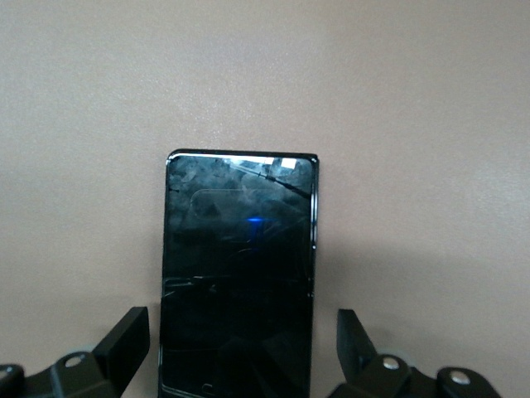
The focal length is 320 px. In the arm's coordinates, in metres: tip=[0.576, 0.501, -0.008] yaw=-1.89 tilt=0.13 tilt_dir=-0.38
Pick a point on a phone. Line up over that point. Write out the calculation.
Phone: at (238, 274)
Where the gripper would land: (245, 317)
Offset right in the picture ≈ -0.003 m
Offset up in the picture ≈ 0.024 m
Picture right, in the arm's axes = (cos(yaw), sin(yaw)) = (cos(-1.89), sin(-1.89)) = (-0.314, -0.949)
Picture up, in the arm's axes = (-sin(yaw), cos(yaw)) = (0.949, -0.314)
Move = offset right · picture right + offset up · picture up = -0.003 · (-0.314, -0.949) + 0.024 · (0.949, -0.314) = (0.024, -0.005) m
New position = tip + move = (0.576, 0.501) + (0.024, -0.005) = (0.600, 0.496) m
Length of the move = √(0.024² + (-0.005)²) = 0.025 m
Lined up before moving (within 0.02 m)? 0.025 ≥ 0.02, so no
